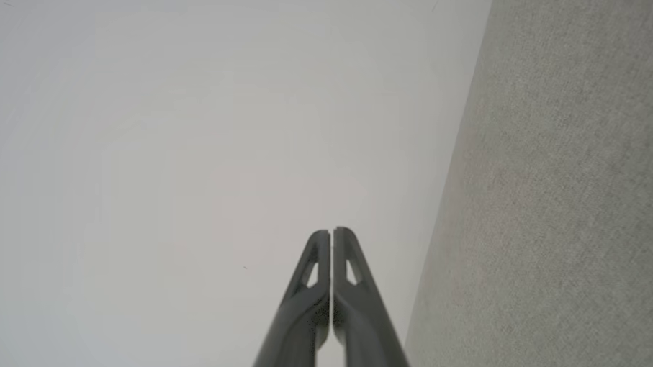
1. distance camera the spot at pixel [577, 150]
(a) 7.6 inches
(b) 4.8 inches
a
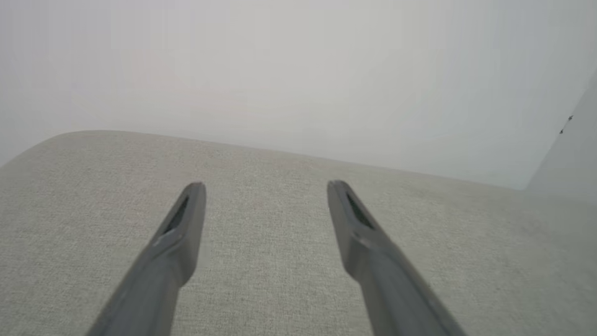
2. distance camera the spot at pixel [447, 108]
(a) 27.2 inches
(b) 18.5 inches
a
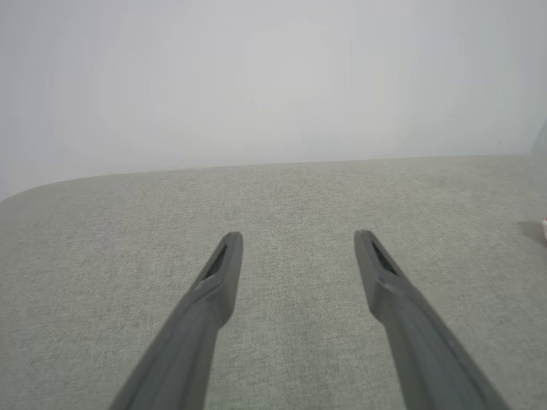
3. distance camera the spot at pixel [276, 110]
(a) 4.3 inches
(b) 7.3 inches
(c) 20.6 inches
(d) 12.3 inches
c
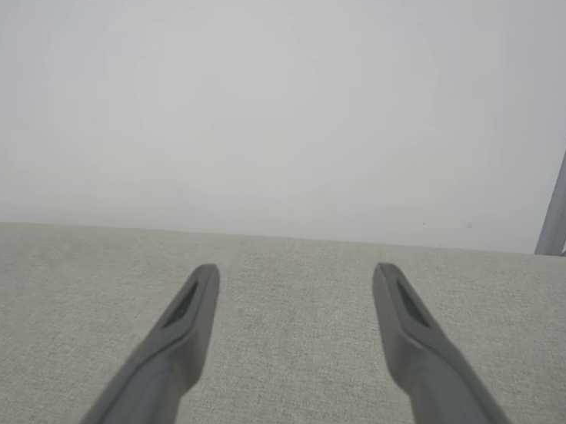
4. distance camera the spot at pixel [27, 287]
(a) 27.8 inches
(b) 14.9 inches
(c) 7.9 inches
b
